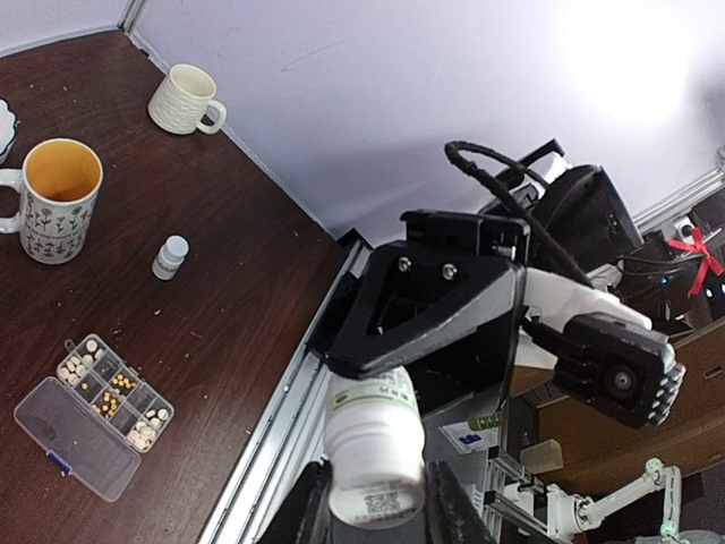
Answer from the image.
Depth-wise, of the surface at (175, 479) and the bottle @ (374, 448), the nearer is the bottle @ (374, 448).
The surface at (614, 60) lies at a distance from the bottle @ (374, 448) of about 0.698 metres.
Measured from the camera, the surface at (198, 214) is 0.530 metres away.
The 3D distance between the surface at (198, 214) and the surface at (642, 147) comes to 0.766 metres.
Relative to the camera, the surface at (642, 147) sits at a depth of 0.543 metres.
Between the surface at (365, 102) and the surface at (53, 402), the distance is 0.644 metres.
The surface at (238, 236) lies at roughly 0.570 metres from the camera.
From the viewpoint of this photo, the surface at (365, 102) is 0.632 metres away.
